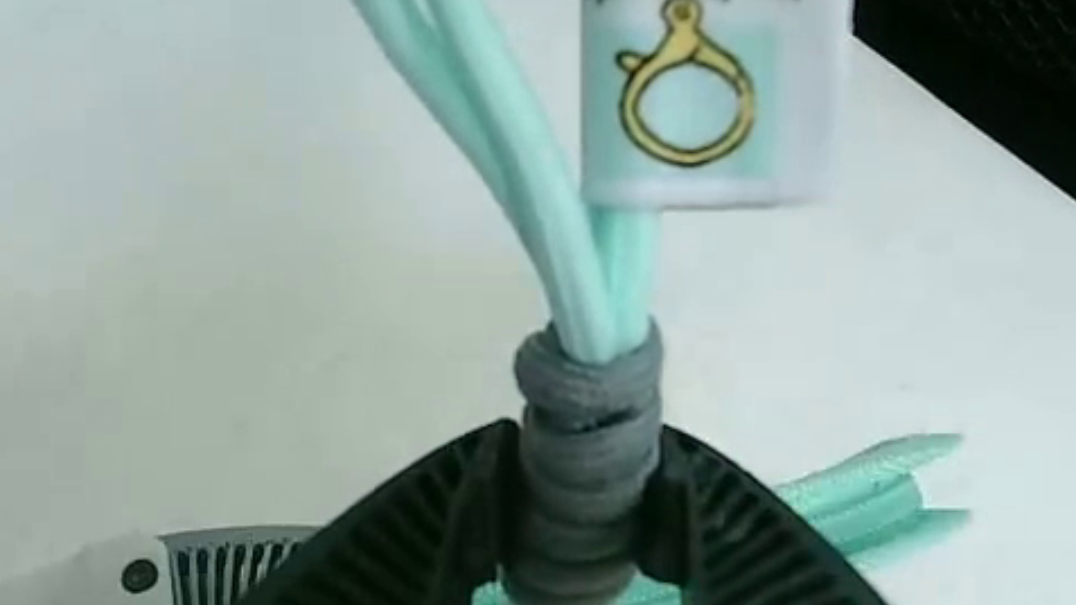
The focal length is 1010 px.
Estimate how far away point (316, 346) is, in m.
0.376
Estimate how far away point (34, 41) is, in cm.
40.2
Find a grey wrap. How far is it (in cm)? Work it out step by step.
Pixel: (594, 414)
Edges: (523, 466), (651, 473)
Size in pixels = √((651 − 523)² + (473 − 466)²) = 128 px
Real size ≈ 1.6 cm
Depth = focal length × real size / size in pixels = 1010 × 1.6 / 128 = 12.6 cm
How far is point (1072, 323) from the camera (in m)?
0.437
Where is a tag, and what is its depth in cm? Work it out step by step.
Pixel: (718, 1)
Edges: (583, 50), (847, 50)
Size in pixels = 847 − 583 = 264 px
Real size ≈ 2.8 cm
Depth = focal length × real size / size in pixels = 1010 × 2.8 / 264 = 10.7 cm
